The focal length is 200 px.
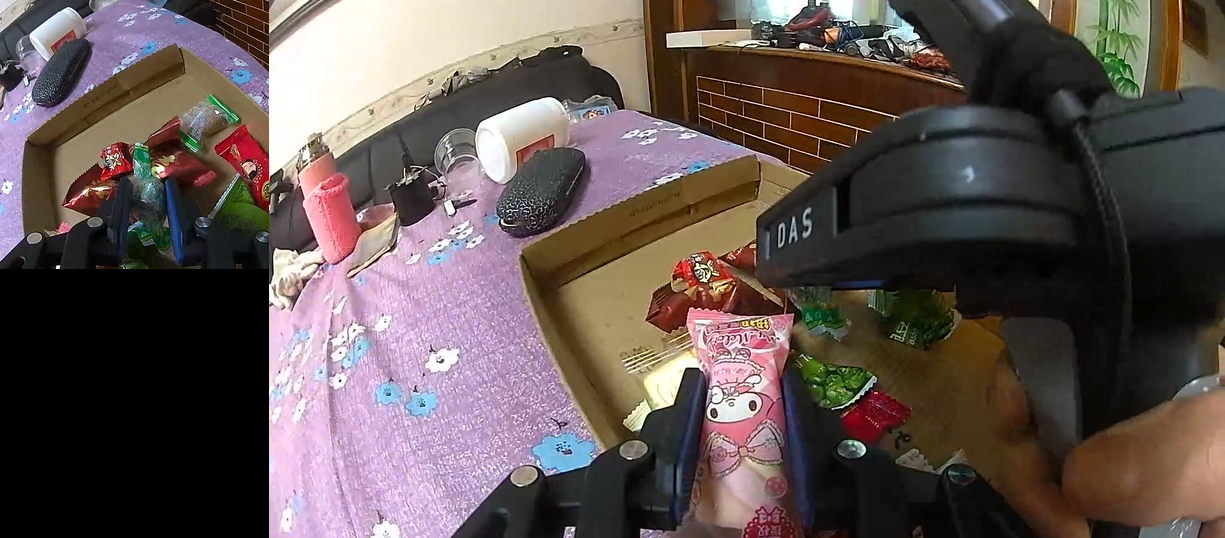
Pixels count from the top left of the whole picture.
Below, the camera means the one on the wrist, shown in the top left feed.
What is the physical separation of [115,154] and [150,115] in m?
0.059

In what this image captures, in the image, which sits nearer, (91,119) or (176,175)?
(176,175)

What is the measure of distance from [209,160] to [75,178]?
131 mm

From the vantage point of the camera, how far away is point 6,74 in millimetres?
411

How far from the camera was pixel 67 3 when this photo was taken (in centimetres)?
109.9

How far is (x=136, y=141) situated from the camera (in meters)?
0.192

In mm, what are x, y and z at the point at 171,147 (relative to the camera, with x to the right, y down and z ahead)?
(26, 10, 143)

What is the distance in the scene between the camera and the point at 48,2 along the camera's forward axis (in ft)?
3.530

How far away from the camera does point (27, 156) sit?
0.203 meters

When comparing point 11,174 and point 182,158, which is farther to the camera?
point 11,174

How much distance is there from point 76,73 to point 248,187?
285mm

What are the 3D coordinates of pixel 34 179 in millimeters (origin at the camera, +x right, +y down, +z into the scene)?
(-108, 48, 192)

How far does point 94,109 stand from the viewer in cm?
21.6

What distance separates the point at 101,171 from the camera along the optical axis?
168 mm

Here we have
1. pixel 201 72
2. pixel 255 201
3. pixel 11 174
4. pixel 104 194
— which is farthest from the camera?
pixel 11 174

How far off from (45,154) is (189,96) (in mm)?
182

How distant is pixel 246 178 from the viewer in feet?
0.385
